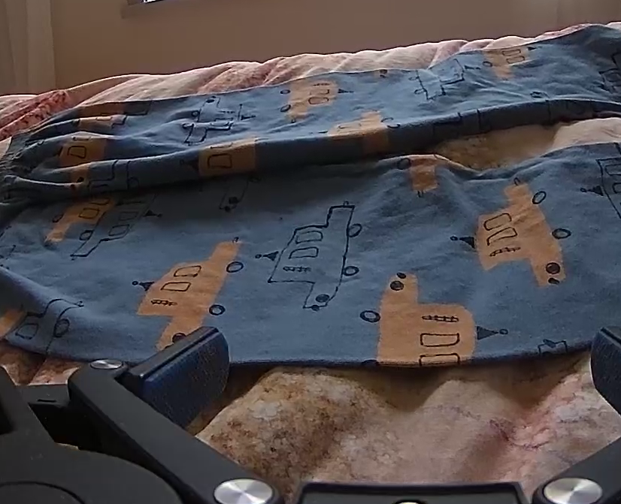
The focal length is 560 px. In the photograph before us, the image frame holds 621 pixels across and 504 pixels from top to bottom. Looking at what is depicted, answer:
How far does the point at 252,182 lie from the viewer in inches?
14.83

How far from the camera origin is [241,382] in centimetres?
22.7

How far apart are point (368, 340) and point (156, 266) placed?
0.480 feet

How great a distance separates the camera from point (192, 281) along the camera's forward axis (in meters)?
0.30

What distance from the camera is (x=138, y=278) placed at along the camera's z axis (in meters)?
0.31

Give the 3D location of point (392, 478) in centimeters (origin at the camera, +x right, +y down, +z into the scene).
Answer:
(2.4, 7.4, 17.1)

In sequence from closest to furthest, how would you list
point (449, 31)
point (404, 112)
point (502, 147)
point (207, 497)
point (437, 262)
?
point (207, 497), point (437, 262), point (502, 147), point (404, 112), point (449, 31)

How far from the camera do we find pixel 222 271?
304mm

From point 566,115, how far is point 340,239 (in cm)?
19.0

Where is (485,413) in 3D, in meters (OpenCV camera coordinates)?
(0.060, 0.058, 0.187)

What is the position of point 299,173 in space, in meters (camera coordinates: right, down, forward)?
(-0.008, -0.052, 0.372)

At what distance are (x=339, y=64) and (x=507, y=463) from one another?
44.7 centimetres

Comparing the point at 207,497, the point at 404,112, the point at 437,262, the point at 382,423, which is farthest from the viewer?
the point at 404,112

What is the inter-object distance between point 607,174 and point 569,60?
0.20 meters

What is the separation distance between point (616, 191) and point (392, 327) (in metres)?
0.15

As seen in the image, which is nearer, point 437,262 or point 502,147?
point 437,262

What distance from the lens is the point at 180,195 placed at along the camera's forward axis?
0.38 meters

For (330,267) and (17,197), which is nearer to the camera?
(330,267)

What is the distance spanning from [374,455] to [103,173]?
30.7 cm

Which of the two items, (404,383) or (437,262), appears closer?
(404,383)

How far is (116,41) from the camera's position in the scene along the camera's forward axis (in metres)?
1.79

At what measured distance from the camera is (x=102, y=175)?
1.311ft

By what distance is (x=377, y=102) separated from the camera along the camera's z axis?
43.7 cm
